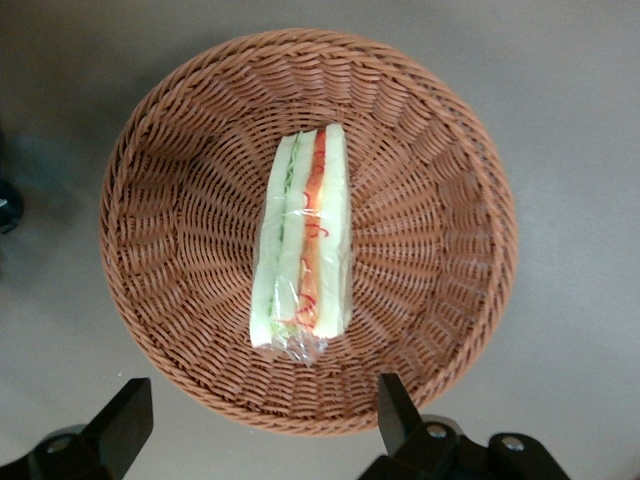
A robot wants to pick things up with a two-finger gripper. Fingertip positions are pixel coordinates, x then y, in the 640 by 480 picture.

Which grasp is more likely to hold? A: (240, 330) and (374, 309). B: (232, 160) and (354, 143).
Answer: A

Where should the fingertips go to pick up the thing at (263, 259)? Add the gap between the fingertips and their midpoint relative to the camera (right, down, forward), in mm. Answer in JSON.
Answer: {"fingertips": [[246, 258], [359, 308]], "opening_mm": 72, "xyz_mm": [-12, 22, 226]}

